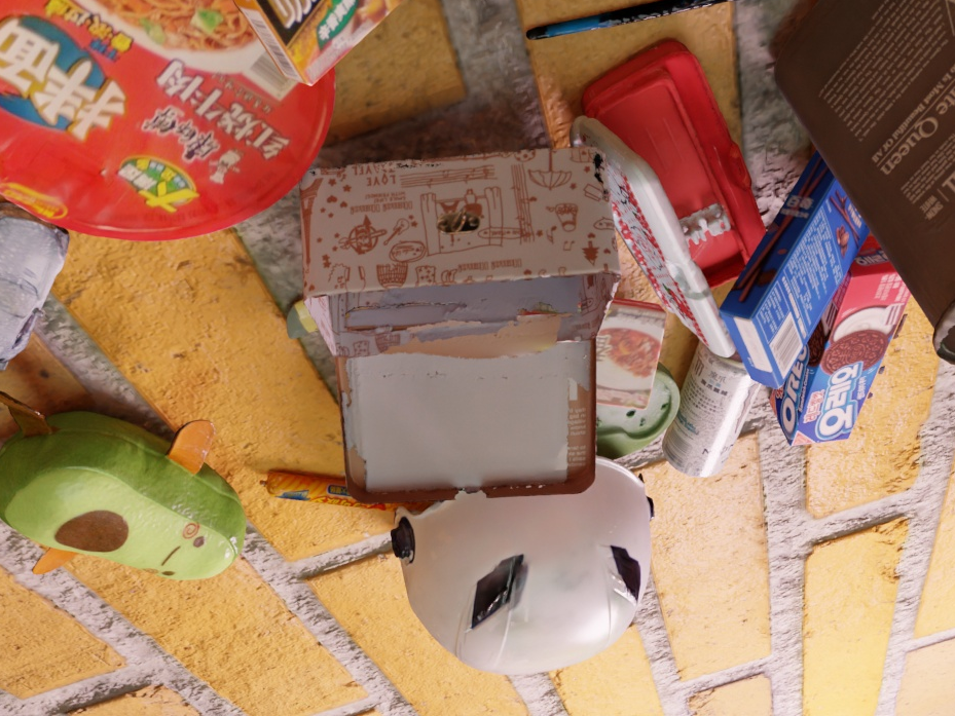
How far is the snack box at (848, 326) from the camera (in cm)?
76.3
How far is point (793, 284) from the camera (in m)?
0.628
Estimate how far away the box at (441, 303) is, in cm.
60.3
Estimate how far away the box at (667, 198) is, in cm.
60.3
